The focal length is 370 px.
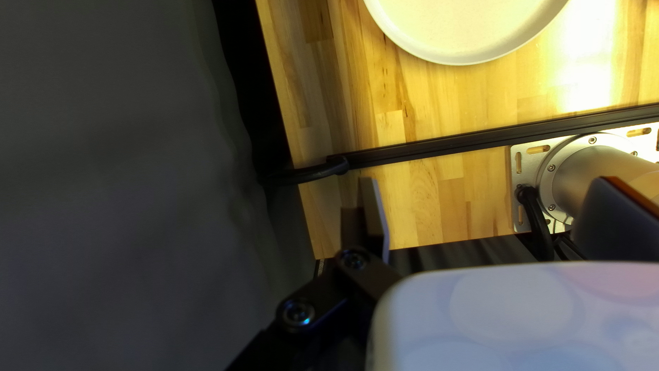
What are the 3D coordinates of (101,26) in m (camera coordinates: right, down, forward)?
(-0.203, -0.149, 0.328)

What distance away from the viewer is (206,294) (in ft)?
1.409

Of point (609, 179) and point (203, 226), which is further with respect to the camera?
point (203, 226)

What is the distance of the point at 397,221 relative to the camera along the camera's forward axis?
519 mm

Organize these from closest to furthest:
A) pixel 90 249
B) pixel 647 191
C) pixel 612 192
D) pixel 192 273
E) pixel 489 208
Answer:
pixel 612 192, pixel 90 249, pixel 647 191, pixel 192 273, pixel 489 208

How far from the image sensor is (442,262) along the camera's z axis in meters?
0.506

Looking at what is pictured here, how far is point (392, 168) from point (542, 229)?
0.204 metres

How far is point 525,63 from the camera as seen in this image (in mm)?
437

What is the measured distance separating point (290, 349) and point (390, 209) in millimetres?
437

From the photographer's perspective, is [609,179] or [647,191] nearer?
[609,179]

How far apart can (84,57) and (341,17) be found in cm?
27.1

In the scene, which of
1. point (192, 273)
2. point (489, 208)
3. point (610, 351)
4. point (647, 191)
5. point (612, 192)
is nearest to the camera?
point (610, 351)

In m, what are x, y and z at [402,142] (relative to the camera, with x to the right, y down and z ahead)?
(0.097, -0.067, 0.480)

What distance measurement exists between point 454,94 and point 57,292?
0.443 meters

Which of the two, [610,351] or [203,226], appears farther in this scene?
[203,226]

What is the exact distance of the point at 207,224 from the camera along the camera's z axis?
1.491ft

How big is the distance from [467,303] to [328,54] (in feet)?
1.394

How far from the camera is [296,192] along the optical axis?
2.033 ft

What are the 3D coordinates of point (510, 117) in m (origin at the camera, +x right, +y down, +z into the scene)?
(0.228, -0.094, 0.459)

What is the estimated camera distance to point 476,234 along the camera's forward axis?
51.8 cm

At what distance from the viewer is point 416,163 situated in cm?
48.8

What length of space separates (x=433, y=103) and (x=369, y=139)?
0.092 meters

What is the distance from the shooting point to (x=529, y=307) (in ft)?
0.230
